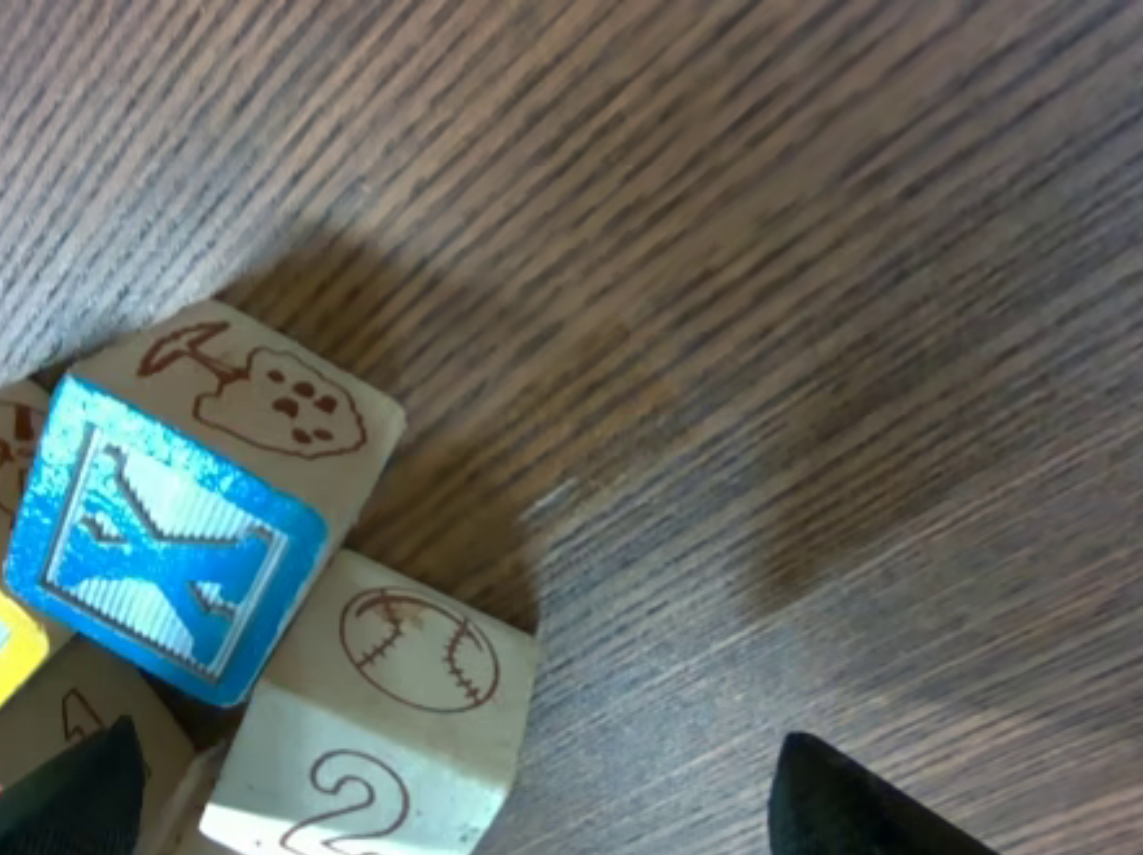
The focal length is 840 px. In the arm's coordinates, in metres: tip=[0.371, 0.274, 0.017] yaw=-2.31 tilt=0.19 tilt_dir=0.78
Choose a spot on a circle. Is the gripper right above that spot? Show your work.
Circle: at (421, 651)
Where the gripper would land: (454, 772)
Offset right in the picture ≈ -0.006 m
Offset up in the picture ≈ 0.008 m
Picture right, in the arm's axes = (cos(yaw), sin(yaw)) = (cos(-2.31), sin(-2.31)) = (-0.674, -0.739)
Picture up, in the arm's axes = (-sin(yaw), cos(yaw)) = (0.739, -0.674)
Move = offset right × picture right + offset up × picture up = -0.006 × (-0.674, -0.739) + 0.008 × (0.739, -0.674) = (0.010, -0.001) m
Goal = tip + move = (0.371, 0.274) + (0.010, -0.001) = (0.381, 0.273) m
Distance to move = √(0.010² + (-0.001)²) = 0.010 m
Lined up (within 0.02 m)? 0.010 < 0.02, so yes
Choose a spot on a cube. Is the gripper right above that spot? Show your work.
Cube: at (364, 788)
Where the gripper would land: (454, 772)
Offset right in the picture ≈ -0.009 m
Offset up in the picture ≈ -0.002 m
Picture right, in the arm's axes = (cos(yaw), sin(yaw)) = (cos(-2.31), sin(-2.31)) = (-0.674, -0.739)
Picture up, in the arm's axes = (-sin(yaw), cos(yaw)) = (0.739, -0.674)
Move = offset right × picture right + offset up × picture up = -0.009 × (-0.674, -0.739) + (-0.002) × (0.739, -0.674) = (0.005, 0.008) m
Goal = tip + move = (0.371, 0.274) + (0.005, 0.008) = (0.376, 0.282) m
Distance to move = √(0.005² + 0.008²) = 0.009 m
Lined up (within 0.02 m)? 0.009 < 0.02, so yes
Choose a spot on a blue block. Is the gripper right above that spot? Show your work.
Blue block: at (167, 553)
Where the gripper would land: (454, 772)
Offset right in the picture ≈ -0.028 m
Offset up in the picture ≈ 0.027 m
Picture right, in the arm's axes = (cos(yaw), sin(yaw)) = (cos(-2.31), sin(-2.31)) = (-0.674, -0.739)
Picture up, in the arm's axes = (-sin(yaw), cos(yaw)) = (0.739, -0.674)
Move = offset right × picture right + offset up × picture up = -0.028 × (-0.674, -0.739) + 0.027 × (0.739, -0.674) = (0.039, 0.002) m
Goal = tip + move = (0.371, 0.274) + (0.039, 0.002) = (0.410, 0.276) m
Distance to move = √(0.039² + 0.002²) = 0.039 m
Lined up (within 0.02 m)? 0.039 ≥ 0.02, so no
